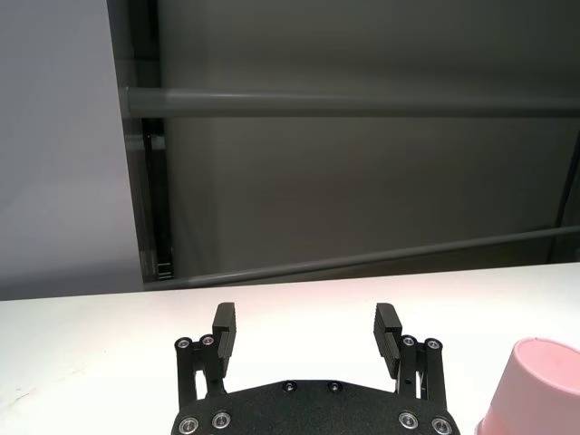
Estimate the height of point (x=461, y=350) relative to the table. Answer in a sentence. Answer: Its height is 0.0cm.
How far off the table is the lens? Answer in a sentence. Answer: The camera is at 23.5cm.
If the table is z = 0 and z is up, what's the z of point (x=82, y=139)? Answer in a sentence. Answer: Its height is 18.8cm.
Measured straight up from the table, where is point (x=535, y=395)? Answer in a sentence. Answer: It's 6.8cm up.
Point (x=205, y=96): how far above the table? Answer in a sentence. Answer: It's 24.2cm up.
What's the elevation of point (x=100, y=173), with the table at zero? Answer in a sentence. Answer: It's 14.6cm up.
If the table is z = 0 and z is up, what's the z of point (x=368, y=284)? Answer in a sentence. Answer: Its height is 0.0cm.
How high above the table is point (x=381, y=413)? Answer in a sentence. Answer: Its height is 15.1cm.
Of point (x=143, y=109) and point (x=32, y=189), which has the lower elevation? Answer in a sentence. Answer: It's point (x=32, y=189).
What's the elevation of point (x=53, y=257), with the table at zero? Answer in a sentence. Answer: It's 3.6cm up.
